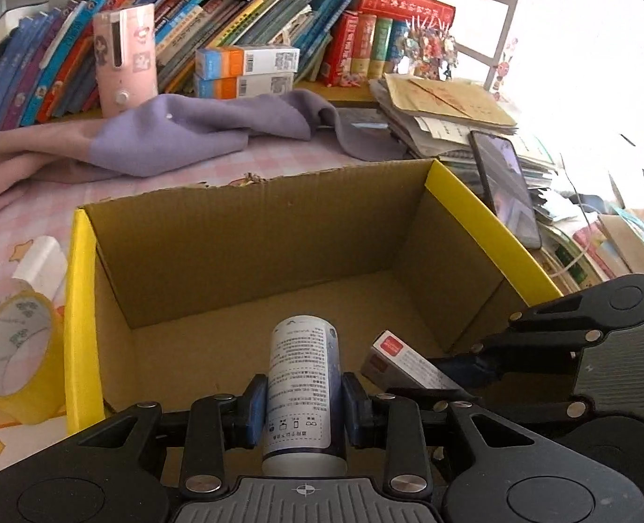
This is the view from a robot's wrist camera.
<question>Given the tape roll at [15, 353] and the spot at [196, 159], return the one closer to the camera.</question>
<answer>tape roll at [15, 353]</answer>
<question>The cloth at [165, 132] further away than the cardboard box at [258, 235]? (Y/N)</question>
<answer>Y.</answer>
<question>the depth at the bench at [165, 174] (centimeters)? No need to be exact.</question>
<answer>38</answer>
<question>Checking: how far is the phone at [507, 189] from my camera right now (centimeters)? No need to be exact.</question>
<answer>39</answer>
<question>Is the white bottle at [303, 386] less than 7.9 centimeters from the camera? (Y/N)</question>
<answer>N.</answer>
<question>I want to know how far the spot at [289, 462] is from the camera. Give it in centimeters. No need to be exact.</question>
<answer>10</answer>
